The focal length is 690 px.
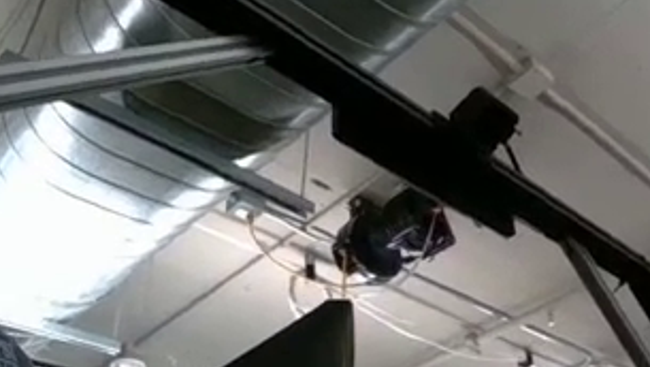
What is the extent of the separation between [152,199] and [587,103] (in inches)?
60.74

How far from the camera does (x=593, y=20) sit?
2194mm

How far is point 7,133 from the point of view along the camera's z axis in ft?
7.16

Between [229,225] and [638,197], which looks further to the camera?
[229,225]

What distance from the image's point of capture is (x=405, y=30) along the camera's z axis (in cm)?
167.6

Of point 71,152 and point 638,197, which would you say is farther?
point 638,197

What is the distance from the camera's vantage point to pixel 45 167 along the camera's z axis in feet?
7.04

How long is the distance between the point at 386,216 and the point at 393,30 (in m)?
1.30

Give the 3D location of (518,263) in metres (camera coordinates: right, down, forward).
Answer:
(0.929, 0.382, 3.201)

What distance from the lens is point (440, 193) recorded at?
2.344ft

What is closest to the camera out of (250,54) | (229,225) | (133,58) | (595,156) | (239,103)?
(133,58)

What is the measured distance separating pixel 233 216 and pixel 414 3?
167.9cm

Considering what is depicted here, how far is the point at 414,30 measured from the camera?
5.542ft

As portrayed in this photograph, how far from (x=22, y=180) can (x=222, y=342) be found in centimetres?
189.3

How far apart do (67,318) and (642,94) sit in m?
2.37

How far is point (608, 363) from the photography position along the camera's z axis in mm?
3882

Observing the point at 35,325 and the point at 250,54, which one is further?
the point at 35,325

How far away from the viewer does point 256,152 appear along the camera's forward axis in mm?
2002

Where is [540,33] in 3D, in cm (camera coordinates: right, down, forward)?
(72.4, -50.6, 226.1)

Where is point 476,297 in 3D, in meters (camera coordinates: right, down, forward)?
(0.776, 0.583, 3.448)

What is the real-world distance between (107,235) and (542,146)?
63.16 inches

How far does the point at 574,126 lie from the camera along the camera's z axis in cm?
256.3

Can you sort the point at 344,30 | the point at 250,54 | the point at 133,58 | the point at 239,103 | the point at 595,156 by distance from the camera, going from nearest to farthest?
the point at 133,58 → the point at 250,54 → the point at 344,30 → the point at 239,103 → the point at 595,156
